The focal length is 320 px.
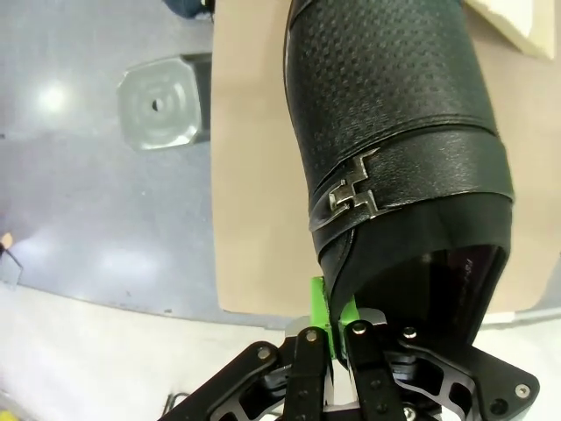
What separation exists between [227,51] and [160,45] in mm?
1020

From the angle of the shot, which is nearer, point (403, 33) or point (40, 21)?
point (403, 33)

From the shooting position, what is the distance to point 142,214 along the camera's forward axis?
4.647 feet

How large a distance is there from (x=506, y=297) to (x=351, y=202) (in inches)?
21.21

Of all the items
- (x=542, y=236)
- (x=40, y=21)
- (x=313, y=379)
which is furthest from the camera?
(x=40, y=21)

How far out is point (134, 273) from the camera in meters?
1.559

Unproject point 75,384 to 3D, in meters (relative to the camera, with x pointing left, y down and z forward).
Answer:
(1.723, 1.412, 1.997)

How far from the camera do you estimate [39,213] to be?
4.781 feet

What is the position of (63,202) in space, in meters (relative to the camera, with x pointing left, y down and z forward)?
(1.162, -0.072, 1.419)

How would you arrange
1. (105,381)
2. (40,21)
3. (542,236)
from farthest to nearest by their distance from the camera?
(105,381) > (40,21) > (542,236)

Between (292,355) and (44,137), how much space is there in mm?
1750

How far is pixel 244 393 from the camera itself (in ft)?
0.303

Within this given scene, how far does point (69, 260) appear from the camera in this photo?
1.567 metres

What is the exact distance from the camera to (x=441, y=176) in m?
0.094

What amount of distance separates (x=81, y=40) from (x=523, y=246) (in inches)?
66.76

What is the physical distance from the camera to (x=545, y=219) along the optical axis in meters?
0.400

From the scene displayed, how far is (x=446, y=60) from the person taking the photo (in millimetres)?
100

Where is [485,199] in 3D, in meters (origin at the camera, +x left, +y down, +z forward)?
(-0.069, -0.005, 0.092)

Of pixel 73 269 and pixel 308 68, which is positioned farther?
pixel 73 269

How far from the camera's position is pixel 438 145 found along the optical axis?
97 mm

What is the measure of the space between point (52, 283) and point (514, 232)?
2.276 metres

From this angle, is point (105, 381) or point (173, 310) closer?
point (173, 310)

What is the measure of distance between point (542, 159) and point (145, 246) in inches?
61.78
